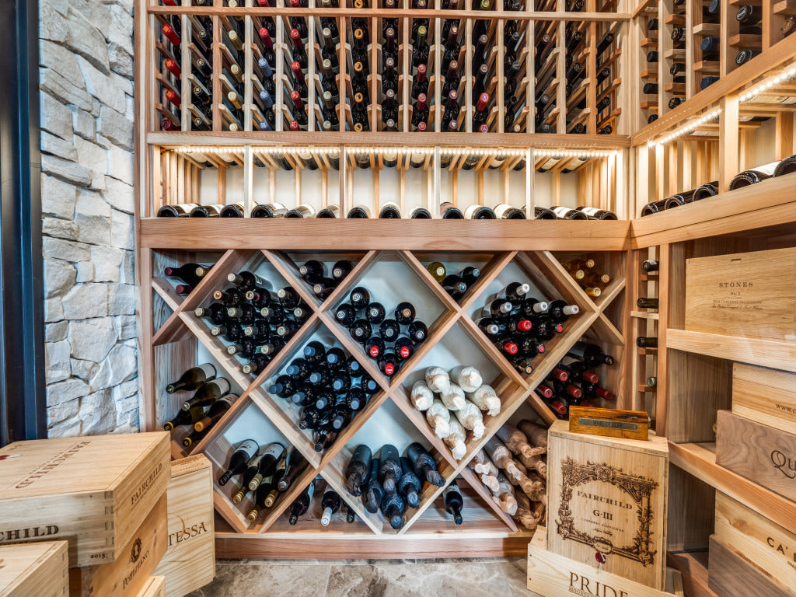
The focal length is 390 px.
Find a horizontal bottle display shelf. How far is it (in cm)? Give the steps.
Position in the image: (387, 176)
Endpoints: (152, 176), (622, 185)
Apparent span = sqrt((622 - 152)**2 + (185 - 176)**2) = 470 px
True span ~ 170.6 cm
Depth = focal length * true span / apparent span = 390 * 170.6 / 470 = 141.6 cm
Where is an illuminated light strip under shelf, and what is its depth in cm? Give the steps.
Position in the image: (400, 151)
Endpoints: (177, 148), (617, 151)
Apparent span = sqrt((617 - 177)**2 + (151 - 148)**2) = 440 px
True span ~ 144.0 cm
Depth = focal length * true span / apparent span = 390 * 144.0 / 440 = 127.6 cm
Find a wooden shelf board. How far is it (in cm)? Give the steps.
Position in the image: (378, 235)
Endpoints: (143, 235), (625, 235)
Apparent span = 625 - 143 = 482 px
True span ~ 148.1 cm
Depth = focal length * true span / apparent span = 390 * 148.1 / 482 = 119.8 cm
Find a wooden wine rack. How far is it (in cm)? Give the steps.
Position in the image: (331, 463)
Endpoints: (144, 375), (622, 340)
Apparent span = sqrt((622 - 144)**2 + (375 - 340)**2) = 479 px
True span ~ 151.8 cm
Depth = focal length * true span / apparent span = 390 * 151.8 / 479 = 123.6 cm
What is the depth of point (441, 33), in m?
1.348
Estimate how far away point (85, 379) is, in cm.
105.3
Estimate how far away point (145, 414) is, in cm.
121.3
